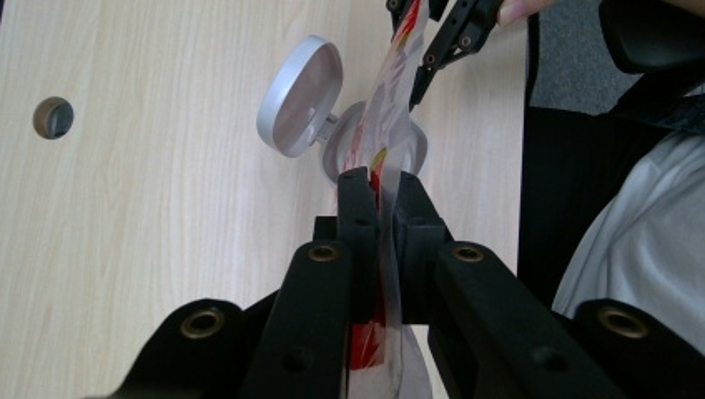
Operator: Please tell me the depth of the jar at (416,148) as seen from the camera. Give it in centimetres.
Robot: 27.7cm
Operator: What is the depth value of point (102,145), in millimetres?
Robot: 396mm
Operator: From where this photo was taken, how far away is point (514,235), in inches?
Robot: 14.0in
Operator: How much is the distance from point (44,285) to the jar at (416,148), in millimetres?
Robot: 418mm
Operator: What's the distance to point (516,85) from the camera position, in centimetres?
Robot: 36.9cm
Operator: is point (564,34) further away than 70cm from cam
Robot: yep
